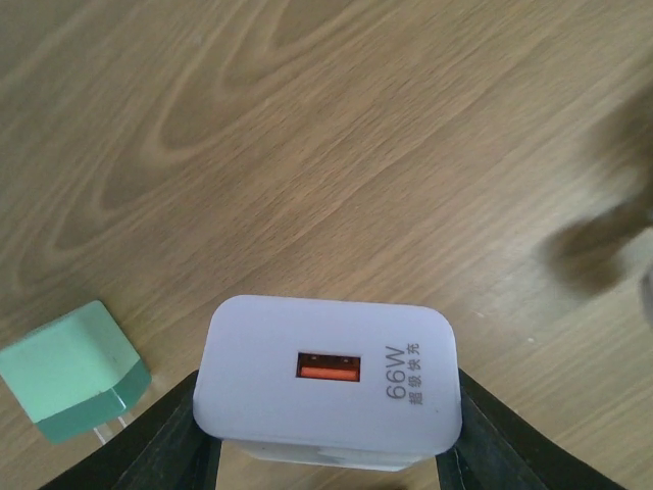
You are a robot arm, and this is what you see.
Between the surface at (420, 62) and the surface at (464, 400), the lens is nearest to the surface at (464, 400).
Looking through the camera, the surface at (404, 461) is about 0.08 m away.
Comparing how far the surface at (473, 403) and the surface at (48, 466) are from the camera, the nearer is the surface at (473, 403).
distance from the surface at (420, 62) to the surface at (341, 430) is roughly 0.13 m
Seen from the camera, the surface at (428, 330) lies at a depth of 0.08 m.
